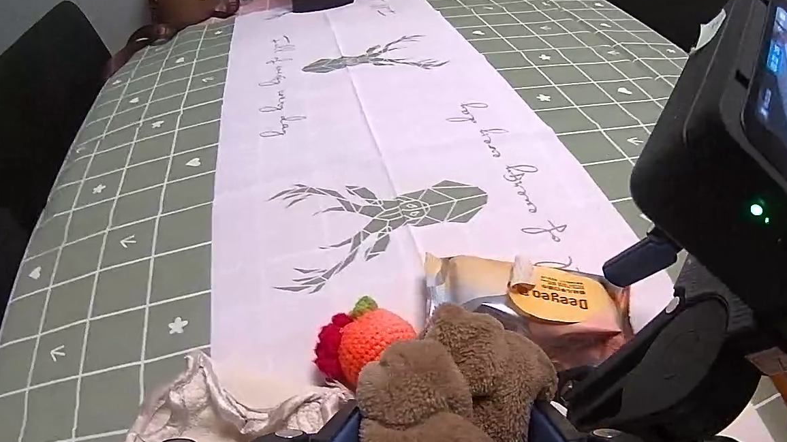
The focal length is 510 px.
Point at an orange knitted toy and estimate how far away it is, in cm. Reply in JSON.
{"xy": [356, 336], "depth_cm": 24.7}
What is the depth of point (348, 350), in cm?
24.6
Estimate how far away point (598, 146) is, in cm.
42.2
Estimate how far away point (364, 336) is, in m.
0.246
